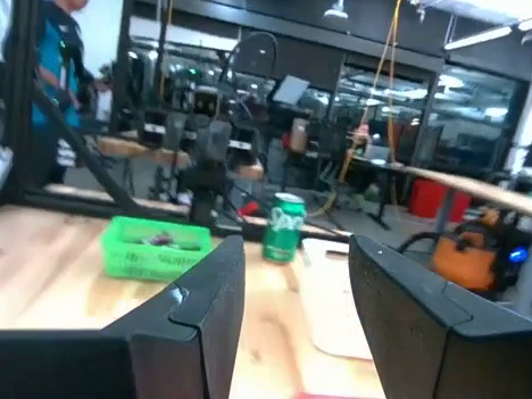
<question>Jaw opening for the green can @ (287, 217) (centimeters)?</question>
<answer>Approximately 5.9 centimeters</answer>
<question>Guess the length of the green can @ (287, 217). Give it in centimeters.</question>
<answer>Approximately 12.6 centimeters</answer>
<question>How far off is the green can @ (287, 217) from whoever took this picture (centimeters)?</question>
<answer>Approximately 65.9 centimeters</answer>
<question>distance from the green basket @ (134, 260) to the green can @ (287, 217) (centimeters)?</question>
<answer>Approximately 26.7 centimeters</answer>
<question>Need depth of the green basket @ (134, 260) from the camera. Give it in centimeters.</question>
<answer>Approximately 51.1 centimeters</answer>
